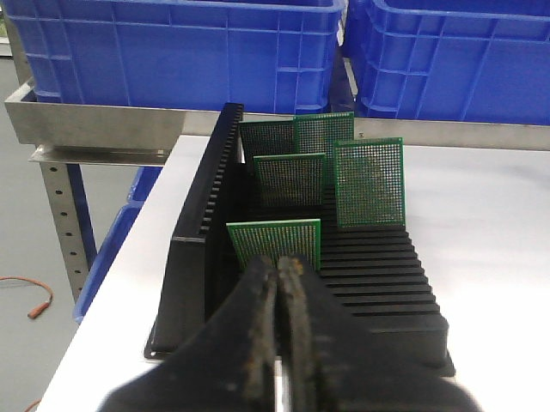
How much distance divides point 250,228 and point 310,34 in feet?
1.115

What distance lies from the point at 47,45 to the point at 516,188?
0.607 meters

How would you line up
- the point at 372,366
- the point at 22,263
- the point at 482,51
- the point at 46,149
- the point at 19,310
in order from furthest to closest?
the point at 22,263 → the point at 19,310 → the point at 46,149 → the point at 482,51 → the point at 372,366

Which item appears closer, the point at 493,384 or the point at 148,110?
the point at 493,384

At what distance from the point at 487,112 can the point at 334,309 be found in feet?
1.970

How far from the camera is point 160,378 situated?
60mm

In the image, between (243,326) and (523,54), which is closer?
(243,326)

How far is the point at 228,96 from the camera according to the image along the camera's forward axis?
585 mm

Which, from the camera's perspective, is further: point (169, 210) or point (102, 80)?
point (102, 80)

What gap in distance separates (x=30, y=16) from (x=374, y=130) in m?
0.466

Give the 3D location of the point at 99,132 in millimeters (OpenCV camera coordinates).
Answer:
(-251, -77, 602)

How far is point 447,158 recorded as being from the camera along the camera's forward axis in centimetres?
57.9

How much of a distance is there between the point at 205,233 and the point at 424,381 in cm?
20.2

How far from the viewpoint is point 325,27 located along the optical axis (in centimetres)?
52.3

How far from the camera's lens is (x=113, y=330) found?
303 millimetres

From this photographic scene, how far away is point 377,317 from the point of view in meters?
0.282

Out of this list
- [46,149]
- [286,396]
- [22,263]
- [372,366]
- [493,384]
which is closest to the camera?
[372,366]

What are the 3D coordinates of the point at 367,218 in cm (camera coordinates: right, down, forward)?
(8.1, 2.8, 37.4)

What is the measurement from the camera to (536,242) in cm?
41.7

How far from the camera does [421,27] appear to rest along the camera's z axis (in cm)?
52.1

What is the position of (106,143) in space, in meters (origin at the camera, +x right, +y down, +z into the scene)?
(-0.245, -0.063, 0.612)

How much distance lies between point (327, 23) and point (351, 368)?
1.683ft

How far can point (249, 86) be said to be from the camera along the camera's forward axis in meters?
0.576
